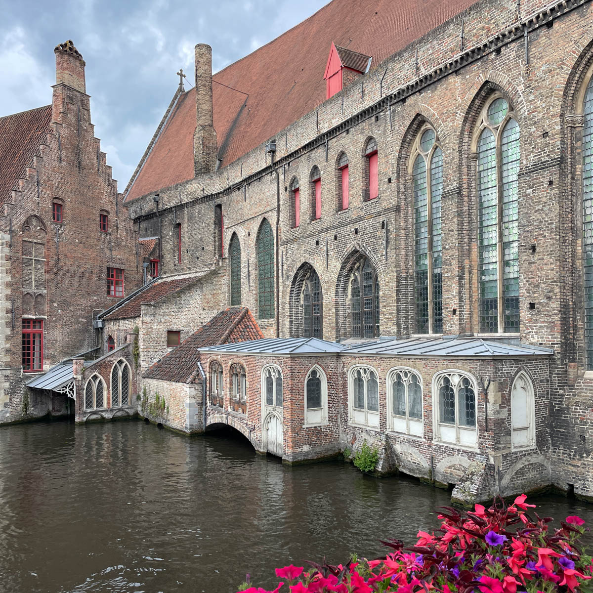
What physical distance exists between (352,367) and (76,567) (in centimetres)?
711

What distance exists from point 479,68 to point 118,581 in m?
11.5

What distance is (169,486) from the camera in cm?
1091

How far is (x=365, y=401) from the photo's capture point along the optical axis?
12.1 meters

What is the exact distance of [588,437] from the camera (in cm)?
920

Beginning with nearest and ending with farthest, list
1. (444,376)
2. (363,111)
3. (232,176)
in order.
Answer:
(444,376)
(363,111)
(232,176)

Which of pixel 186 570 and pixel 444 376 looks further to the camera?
pixel 444 376

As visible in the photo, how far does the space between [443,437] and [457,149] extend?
631 centimetres

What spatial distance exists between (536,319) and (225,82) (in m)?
24.0

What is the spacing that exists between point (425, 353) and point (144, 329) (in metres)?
12.6

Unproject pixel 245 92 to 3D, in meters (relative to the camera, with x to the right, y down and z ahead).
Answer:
(-2.51, -9.99, 26.05)

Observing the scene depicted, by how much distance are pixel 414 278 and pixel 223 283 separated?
1098 cm

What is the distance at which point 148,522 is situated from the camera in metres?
8.93

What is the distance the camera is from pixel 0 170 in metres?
22.4

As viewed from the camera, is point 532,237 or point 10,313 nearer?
point 532,237

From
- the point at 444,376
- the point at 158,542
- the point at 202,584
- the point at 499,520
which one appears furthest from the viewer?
the point at 444,376

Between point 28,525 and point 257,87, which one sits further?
point 257,87

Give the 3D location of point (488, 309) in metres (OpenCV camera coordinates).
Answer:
(4.16, 0.28, 11.48)

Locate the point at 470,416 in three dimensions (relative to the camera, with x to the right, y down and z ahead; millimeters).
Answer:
(3102, 2143, 9469)

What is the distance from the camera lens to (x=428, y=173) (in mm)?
13117

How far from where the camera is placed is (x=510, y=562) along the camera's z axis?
8.25ft

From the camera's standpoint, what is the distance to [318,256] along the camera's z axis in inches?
661

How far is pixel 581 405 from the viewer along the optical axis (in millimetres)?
9359
